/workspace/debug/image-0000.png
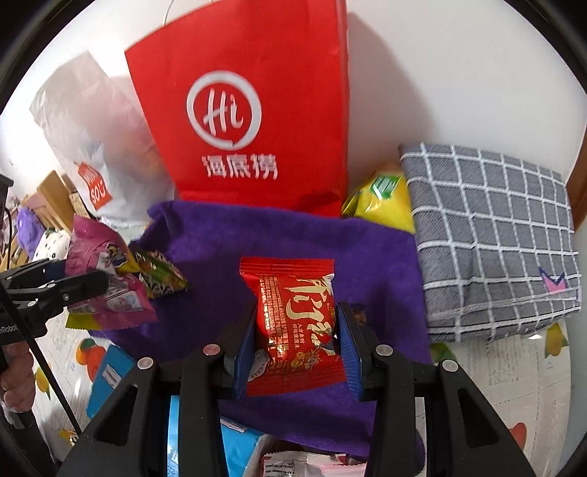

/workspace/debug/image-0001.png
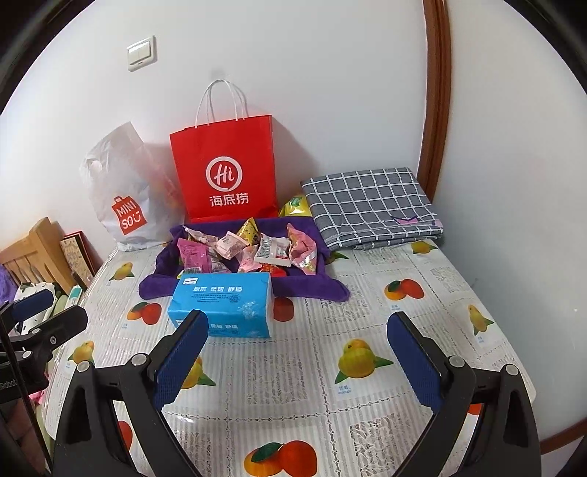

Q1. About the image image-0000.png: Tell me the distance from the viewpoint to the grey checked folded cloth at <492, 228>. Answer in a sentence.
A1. The camera sees the grey checked folded cloth at <492, 228> at a depth of 19.2 centimeters.

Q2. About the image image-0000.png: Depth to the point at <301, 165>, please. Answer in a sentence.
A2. The point at <301, 165> appears at a camera distance of 21.1 centimeters.

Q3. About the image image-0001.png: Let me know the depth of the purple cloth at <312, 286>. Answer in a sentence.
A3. The distance between the lens and the purple cloth at <312, 286> is 37.2 centimeters.

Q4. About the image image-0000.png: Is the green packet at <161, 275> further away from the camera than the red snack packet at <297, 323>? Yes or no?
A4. yes

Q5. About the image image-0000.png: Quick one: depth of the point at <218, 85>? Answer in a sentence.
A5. The point at <218, 85> has a depth from the camera of 15.5 centimeters.

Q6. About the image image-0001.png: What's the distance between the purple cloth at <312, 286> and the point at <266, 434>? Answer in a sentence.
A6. A string stretched from the purple cloth at <312, 286> to the point at <266, 434> would measure 24.2 centimeters.

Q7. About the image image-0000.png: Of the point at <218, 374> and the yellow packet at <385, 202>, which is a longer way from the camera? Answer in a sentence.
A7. Between the point at <218, 374> and the yellow packet at <385, 202>, the greater distance from the camera belongs to the yellow packet at <385, 202>.

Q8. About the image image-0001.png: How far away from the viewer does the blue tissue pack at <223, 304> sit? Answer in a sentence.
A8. The blue tissue pack at <223, 304> has a depth from the camera of 29.8 centimeters.

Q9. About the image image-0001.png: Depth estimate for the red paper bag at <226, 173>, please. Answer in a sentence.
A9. As far as I can tell, the red paper bag at <226, 173> is 46.6 centimeters from the camera.

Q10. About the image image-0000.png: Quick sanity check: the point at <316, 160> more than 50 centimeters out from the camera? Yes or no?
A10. no

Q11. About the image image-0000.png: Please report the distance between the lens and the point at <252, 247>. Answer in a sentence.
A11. The camera is separated from the point at <252, 247> by 26.3 centimeters.

